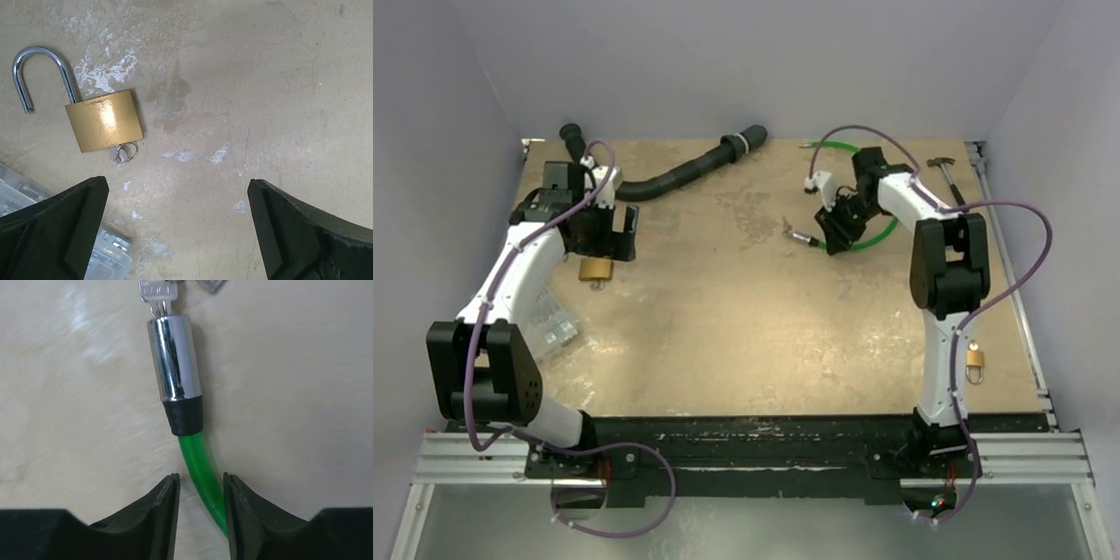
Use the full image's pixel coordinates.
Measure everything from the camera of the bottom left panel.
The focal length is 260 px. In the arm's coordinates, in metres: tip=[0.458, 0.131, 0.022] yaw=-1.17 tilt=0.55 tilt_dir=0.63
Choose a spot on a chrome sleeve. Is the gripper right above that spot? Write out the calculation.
Chrome sleeve: pixel (174, 359)
Spot straight below the gripper: (200, 485)
Offset right in the picture ≈ -0.011 m
Offset up in the picture ≈ 0.069 m
Picture right, in the arm's axes = (cos(yaw), sin(yaw)) = (cos(-1.17), sin(-1.17)) = (0.390, -0.921)
Picture up, in the arm's axes = (-sin(yaw), cos(yaw)) = (0.921, 0.390)
Move = offset right × picture right + offset up × picture up = -0.011 × (0.390, -0.921) + 0.069 × (0.921, 0.390) = (0.059, 0.037) m
Goal = tip + move = (0.458, 0.131) + (0.059, 0.037) = (0.517, 0.168) m
Length of the move = √(0.059² + 0.037²) = 0.070 m
Lined up (within 0.02 m)? 0.070 ≥ 0.02, so no
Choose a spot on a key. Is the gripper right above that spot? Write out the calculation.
Key: pixel (156, 291)
Spot straight below the gripper: (200, 485)
Offset right in the picture ≈ -0.022 m
Offset up in the picture ≈ 0.102 m
Picture right, in the arm's axes = (cos(yaw), sin(yaw)) = (cos(-1.17), sin(-1.17)) = (0.390, -0.921)
Picture up, in the arm's axes = (-sin(yaw), cos(yaw)) = (0.921, 0.390)
Move = offset right × picture right + offset up × picture up = -0.022 × (0.390, -0.921) + 0.102 × (0.921, 0.390) = (0.085, 0.060) m
Goal = tip + move = (0.458, 0.131) + (0.085, 0.060) = (0.543, 0.191) m
Length of the move = √(0.085² + 0.060²) = 0.104 m
Lined up (within 0.02 m)? 0.104 ≥ 0.02, so no
